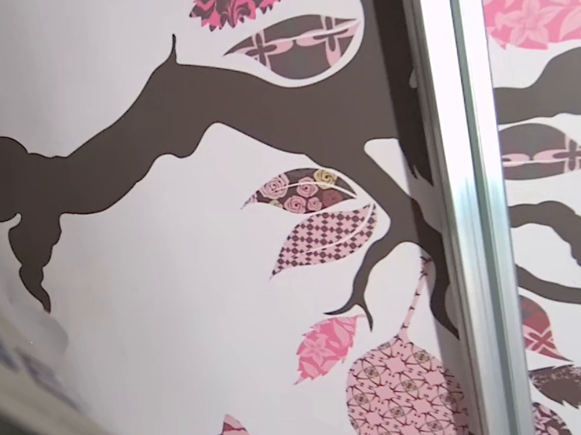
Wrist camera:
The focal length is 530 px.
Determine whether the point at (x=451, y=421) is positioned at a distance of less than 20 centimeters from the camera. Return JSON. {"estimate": false}
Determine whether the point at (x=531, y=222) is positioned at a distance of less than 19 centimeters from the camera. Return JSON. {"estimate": false}
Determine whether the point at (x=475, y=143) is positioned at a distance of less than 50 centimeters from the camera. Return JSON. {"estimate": true}
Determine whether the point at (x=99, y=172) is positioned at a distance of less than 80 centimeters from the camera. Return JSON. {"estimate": true}
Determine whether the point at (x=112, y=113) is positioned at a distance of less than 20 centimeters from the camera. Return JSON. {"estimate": false}
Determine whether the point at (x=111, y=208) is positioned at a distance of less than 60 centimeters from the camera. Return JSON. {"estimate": true}
